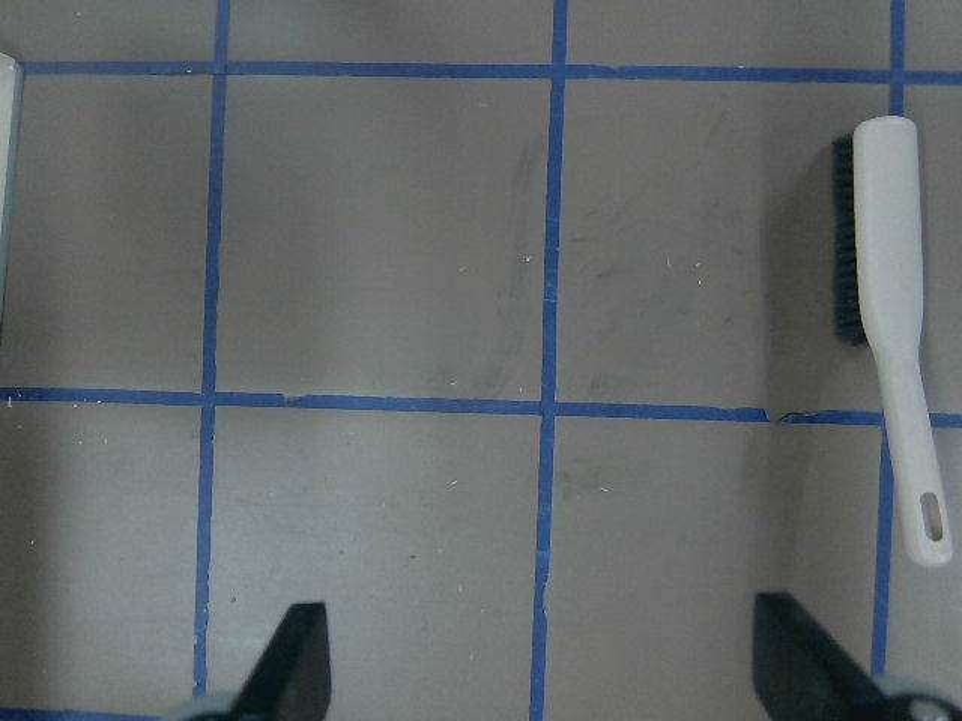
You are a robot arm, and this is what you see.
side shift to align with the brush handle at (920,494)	right: 240 millimetres
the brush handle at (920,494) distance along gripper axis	244 millimetres
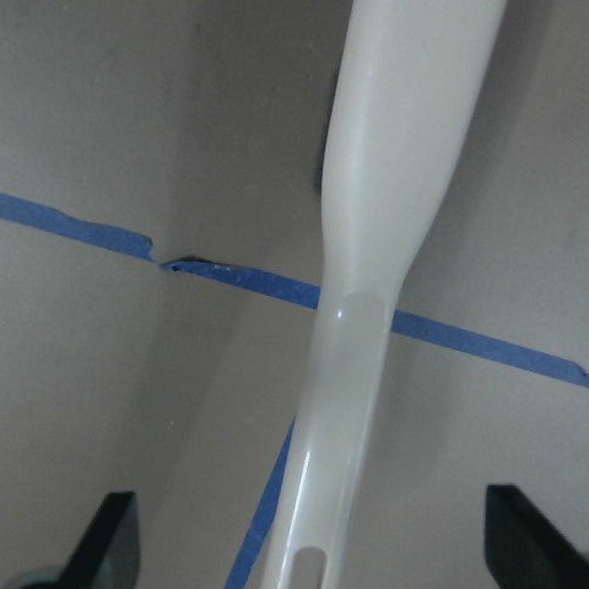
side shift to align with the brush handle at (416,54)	right: 28 millimetres
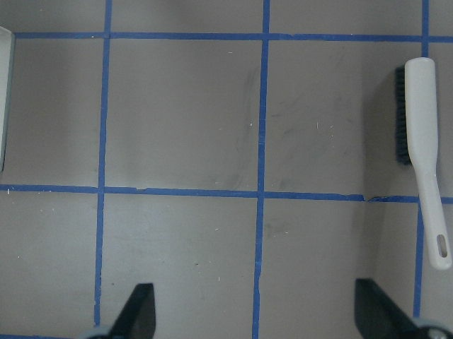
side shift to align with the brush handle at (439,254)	right: 245 millimetres
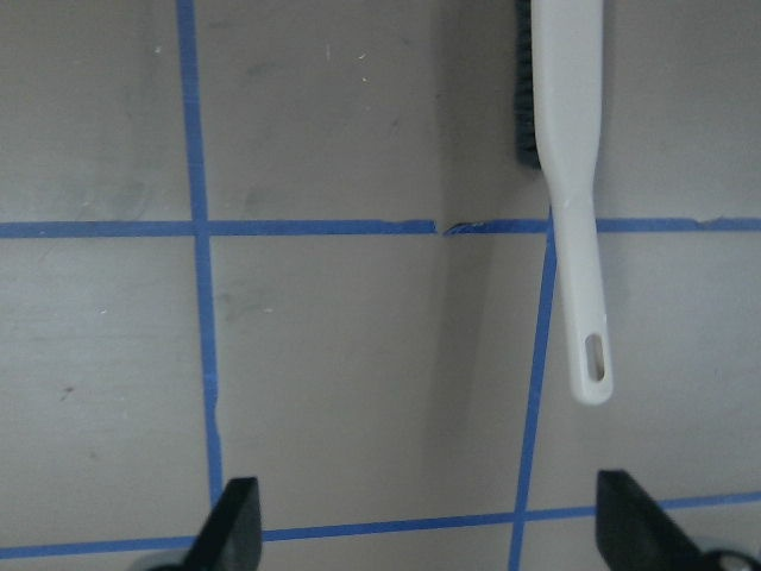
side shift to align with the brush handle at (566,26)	right: 86 millimetres
